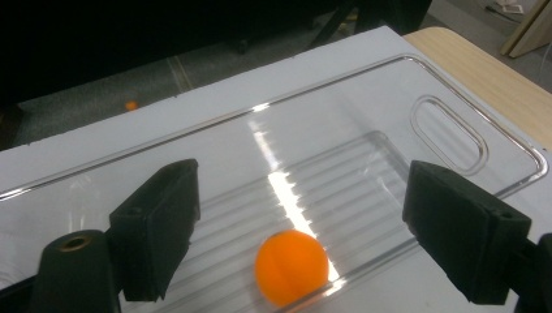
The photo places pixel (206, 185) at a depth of 207 millimeters.
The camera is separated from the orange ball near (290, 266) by 143 millimeters.
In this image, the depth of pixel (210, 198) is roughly 202 millimeters.
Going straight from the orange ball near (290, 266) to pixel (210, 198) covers 85 millimeters.
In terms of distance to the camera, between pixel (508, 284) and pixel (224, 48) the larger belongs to pixel (224, 48).
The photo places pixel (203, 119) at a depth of 251 millimeters.
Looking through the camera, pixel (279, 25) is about 1295 millimeters away.
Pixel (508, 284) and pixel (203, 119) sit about 228 millimeters from each other.
